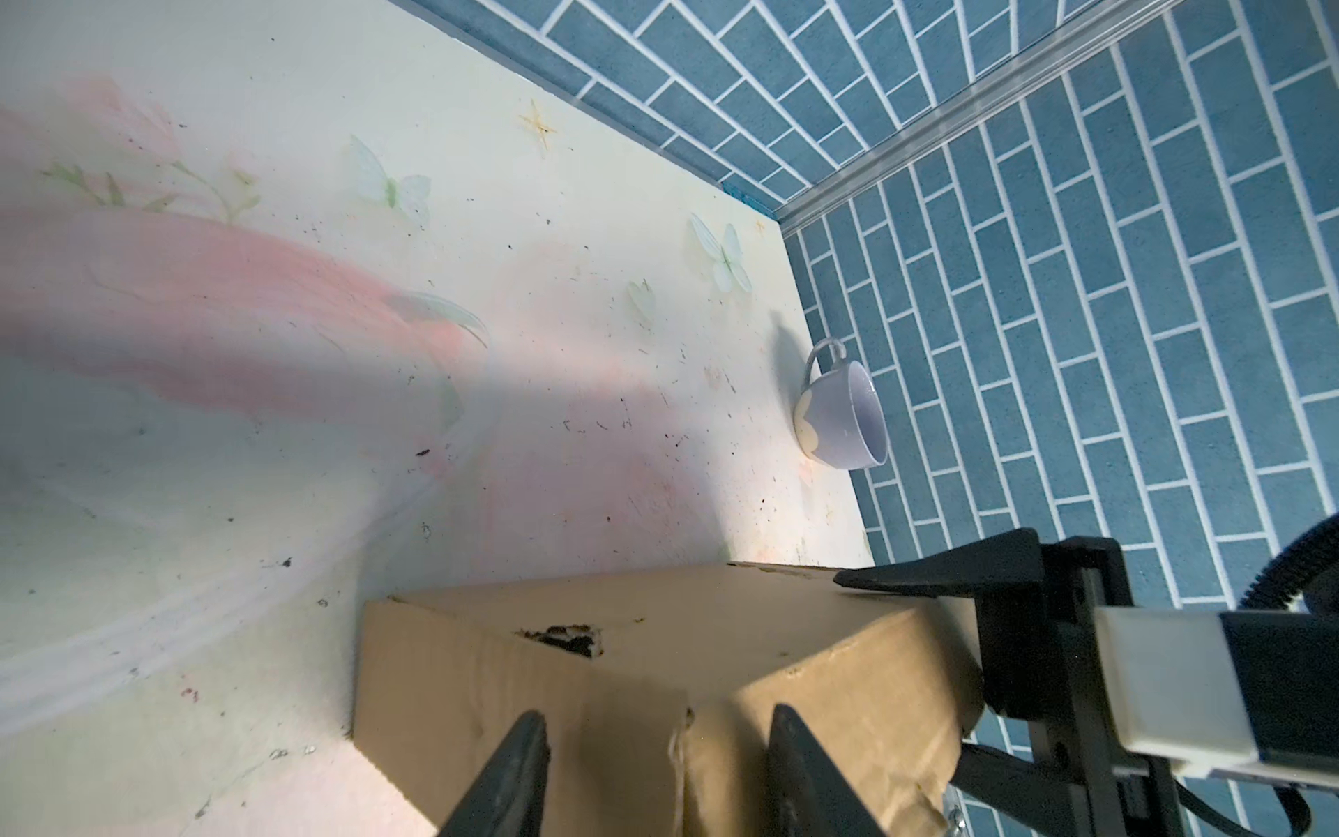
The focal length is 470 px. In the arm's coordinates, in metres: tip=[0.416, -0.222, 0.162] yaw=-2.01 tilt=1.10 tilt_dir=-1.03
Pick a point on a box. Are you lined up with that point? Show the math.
Box: at (718, 672)
Spot straight below the gripper: (647, 729)
Gap right in the image ≈ 0.015 m
Gap up in the image ≈ 0.009 m
Image right, in the arm's axes = (cos(yaw), sin(yaw)) = (cos(-2.01), sin(-2.01)) = (-0.425, -0.905)
Image up, in the arm's axes = (-sin(yaw), cos(yaw)) = (0.905, -0.425)
Move = gap right * image right + gap up * image up = 0.015 * (-0.425, -0.905) + 0.009 * (0.905, -0.425) = (0.002, -0.017) m
Target = tip + move = (0.416, -0.222) + (0.002, -0.017) = (0.418, -0.239) m
Distance to move = sqrt(0.002^2 + (-0.017)^2) = 0.017 m
Lined up (within 0.02 m)? 0.017 < 0.02, so yes
